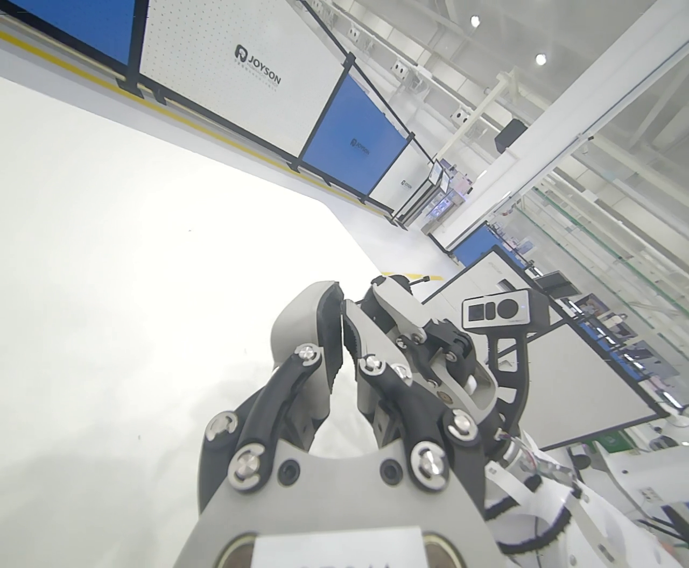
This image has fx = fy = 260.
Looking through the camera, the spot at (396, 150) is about 2.81 metres away.
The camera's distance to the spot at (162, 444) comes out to 0.16 metres.
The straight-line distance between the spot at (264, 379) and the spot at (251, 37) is 2.24 metres.
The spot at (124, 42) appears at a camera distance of 1.32 metres.
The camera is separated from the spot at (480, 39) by 3.87 metres.
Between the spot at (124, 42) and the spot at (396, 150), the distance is 2.42 metres.
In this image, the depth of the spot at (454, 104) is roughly 4.40 metres.
